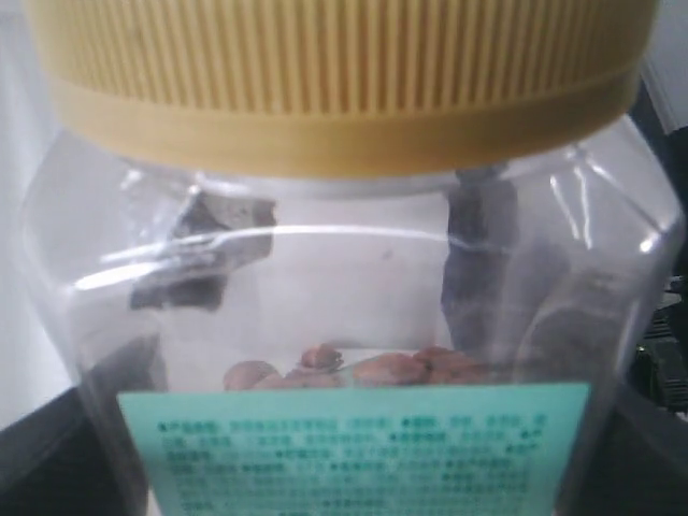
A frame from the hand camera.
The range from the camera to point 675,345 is 266.5 centimetres.
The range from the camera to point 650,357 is 272.0 centimetres.
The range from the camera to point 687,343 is 264.9 centimetres.
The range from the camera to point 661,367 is 266.3 centimetres.
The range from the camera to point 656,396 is 269.1 centimetres.
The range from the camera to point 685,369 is 265.4 centimetres.
